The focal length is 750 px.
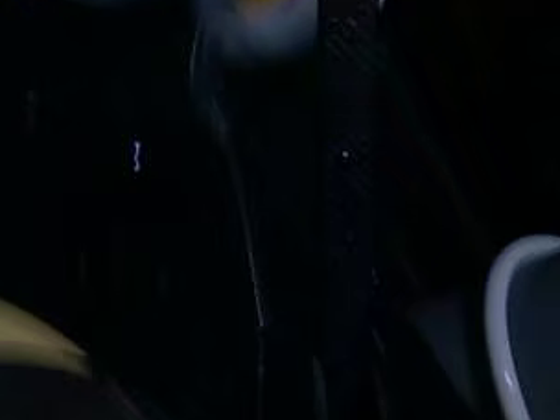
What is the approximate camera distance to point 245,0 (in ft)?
1.144

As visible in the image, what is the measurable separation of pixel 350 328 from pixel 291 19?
27.8cm

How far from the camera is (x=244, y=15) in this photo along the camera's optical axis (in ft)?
1.150

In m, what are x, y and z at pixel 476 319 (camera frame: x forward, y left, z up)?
(0.361, -0.095, -0.053)

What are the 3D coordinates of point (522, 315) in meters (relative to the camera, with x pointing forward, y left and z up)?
(0.344, -0.112, -0.049)

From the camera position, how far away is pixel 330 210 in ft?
0.280

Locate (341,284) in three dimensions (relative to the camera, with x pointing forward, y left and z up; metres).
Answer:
(0.085, -0.007, -0.008)

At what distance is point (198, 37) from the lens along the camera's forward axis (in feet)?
1.150

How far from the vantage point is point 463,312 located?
1.216 feet

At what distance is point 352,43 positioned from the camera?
0.277ft

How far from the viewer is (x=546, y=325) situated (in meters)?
0.333

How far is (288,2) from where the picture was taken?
342 mm

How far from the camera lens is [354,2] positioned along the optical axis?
0.084 metres
